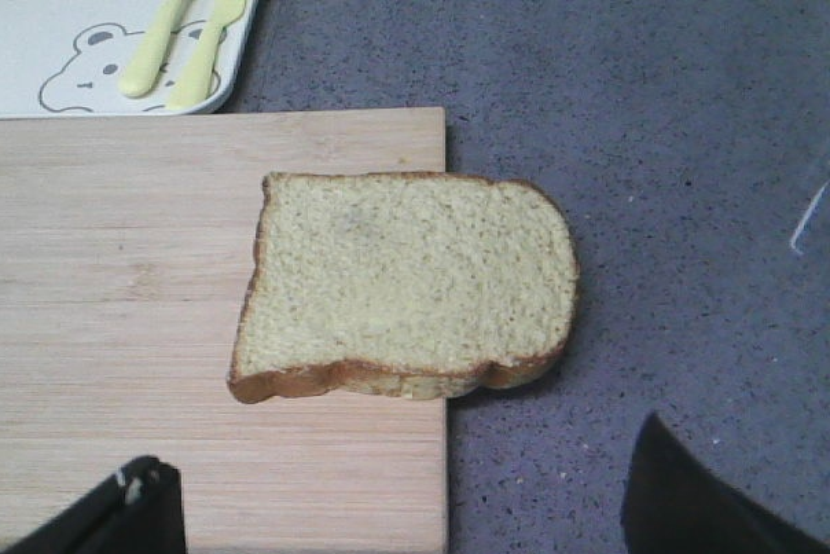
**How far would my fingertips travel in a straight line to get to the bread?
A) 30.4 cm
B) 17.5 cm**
B

